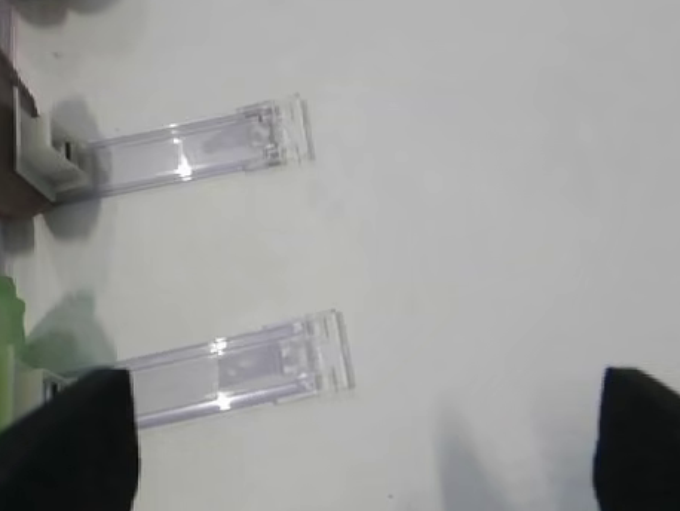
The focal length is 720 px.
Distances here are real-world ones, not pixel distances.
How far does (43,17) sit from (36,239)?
0.142 meters

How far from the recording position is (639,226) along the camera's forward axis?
349 millimetres

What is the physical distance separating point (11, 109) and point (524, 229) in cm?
25.5

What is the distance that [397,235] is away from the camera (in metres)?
0.363

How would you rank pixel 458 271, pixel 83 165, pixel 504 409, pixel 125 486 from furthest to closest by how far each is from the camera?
pixel 83 165, pixel 458 271, pixel 504 409, pixel 125 486

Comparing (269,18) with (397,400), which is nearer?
(397,400)

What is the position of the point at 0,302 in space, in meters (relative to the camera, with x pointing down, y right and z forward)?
(0.020, -0.145, 0.319)

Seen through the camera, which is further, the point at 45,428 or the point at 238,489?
the point at 238,489

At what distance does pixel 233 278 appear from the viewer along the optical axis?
366 millimetres

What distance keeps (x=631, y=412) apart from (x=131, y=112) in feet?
1.170

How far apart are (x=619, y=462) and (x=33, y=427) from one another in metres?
0.085

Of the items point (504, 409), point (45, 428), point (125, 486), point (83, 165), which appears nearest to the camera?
point (45, 428)

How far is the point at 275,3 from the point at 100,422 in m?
0.358

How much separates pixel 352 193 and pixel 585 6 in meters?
0.166

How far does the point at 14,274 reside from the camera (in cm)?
38.2

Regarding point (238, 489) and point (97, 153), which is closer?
point (238, 489)

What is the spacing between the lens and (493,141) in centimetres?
37.5

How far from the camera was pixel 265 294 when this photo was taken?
0.361 meters

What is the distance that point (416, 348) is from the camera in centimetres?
34.1

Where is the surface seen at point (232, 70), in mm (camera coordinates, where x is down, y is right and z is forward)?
(-103, -60, 410)

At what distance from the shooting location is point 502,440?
32.0cm

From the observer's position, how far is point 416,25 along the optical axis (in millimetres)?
406

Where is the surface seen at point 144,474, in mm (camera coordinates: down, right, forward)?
(100, -89, 335)
